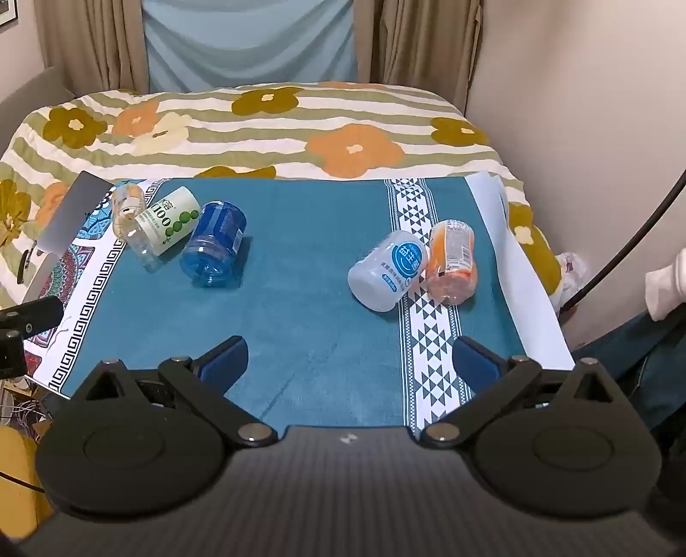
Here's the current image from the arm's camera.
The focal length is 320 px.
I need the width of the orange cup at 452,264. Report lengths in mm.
54 millimeters
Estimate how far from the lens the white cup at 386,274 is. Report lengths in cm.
31.0 centimeters
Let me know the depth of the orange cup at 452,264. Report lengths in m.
0.322 meters
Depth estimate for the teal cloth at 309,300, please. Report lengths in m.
0.356 meters
